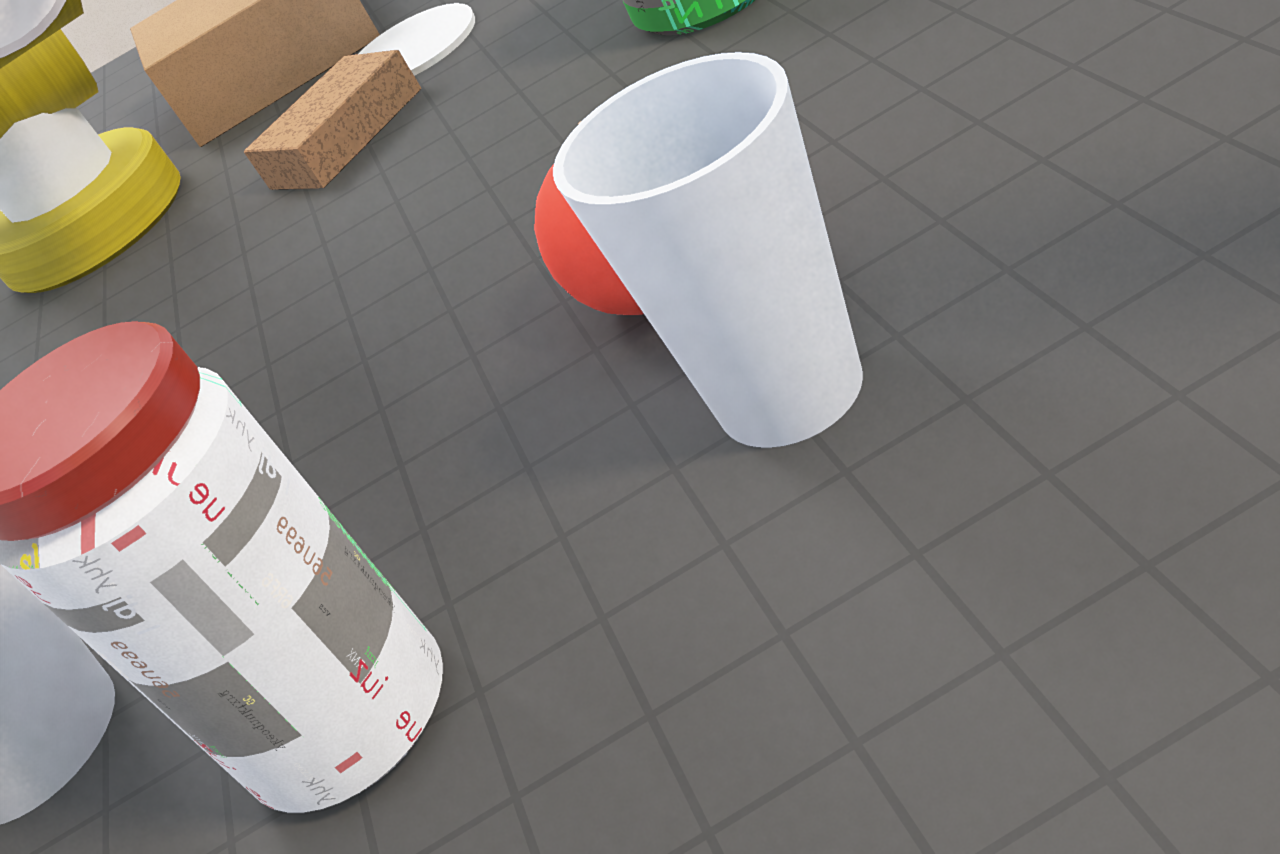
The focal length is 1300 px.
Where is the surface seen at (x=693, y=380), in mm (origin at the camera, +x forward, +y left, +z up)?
(390, -16, 14)

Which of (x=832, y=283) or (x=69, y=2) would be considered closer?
(x=832, y=283)

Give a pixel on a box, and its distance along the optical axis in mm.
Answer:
(333, 121), 685 mm

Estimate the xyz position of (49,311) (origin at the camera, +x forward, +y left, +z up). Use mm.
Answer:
(718, 326, 64)

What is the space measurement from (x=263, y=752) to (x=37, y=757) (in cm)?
11.5

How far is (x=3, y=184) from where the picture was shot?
71.8cm

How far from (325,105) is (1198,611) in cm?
54.1

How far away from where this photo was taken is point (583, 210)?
0.343 meters

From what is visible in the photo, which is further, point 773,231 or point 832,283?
point 832,283

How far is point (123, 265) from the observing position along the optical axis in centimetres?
72.2

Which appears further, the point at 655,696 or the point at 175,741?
the point at 175,741

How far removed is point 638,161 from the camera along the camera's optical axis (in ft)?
1.262

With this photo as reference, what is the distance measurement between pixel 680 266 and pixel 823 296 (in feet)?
0.159

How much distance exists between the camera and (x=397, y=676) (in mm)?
354

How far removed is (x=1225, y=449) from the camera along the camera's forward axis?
0.327 metres

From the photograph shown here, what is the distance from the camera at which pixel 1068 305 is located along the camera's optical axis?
0.389 meters

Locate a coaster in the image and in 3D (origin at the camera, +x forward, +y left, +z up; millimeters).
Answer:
[426, 35], at (779, 128, 235)

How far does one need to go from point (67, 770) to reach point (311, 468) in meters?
0.135

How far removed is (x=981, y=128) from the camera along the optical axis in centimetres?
47.5
